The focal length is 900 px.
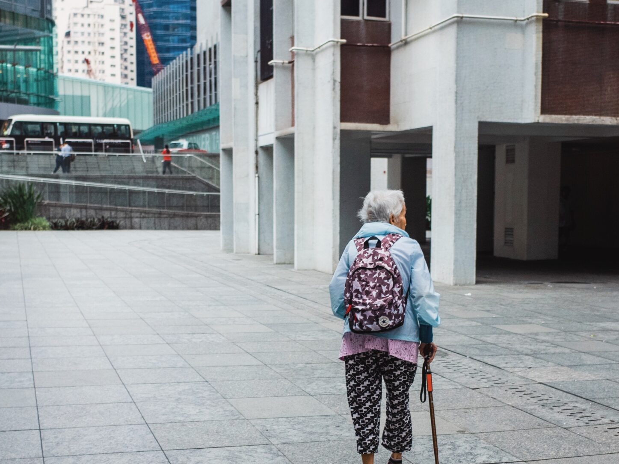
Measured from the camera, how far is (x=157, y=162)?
1778 inches

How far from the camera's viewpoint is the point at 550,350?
29.6 ft

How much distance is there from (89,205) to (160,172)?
336 inches

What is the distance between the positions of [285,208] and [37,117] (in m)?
40.0

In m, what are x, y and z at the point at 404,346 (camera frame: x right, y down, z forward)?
(0.49, 0.60, 4.66)

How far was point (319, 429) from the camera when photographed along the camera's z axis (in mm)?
6113

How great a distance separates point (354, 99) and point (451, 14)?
3429 mm

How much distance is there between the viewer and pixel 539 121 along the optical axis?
1570cm

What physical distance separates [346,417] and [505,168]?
17092 mm

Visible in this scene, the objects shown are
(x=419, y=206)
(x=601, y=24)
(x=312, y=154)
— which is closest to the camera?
(x=601, y=24)

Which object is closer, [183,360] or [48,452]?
[48,452]

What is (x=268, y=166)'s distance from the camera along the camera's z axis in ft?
77.1

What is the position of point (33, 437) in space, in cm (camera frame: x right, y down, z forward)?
(-176, 132, 591)

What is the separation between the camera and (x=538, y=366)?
26.9ft

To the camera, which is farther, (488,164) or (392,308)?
(488,164)

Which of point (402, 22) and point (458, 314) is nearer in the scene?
point (458, 314)

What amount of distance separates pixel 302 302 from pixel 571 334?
4465 millimetres

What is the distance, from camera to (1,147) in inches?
2222

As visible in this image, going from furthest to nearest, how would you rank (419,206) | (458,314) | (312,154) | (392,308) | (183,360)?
(419,206)
(312,154)
(458,314)
(183,360)
(392,308)

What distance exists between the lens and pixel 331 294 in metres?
4.64

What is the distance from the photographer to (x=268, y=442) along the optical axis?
5.79m

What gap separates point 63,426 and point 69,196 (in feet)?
103

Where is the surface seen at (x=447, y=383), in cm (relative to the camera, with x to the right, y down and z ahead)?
(116, 128, 753)
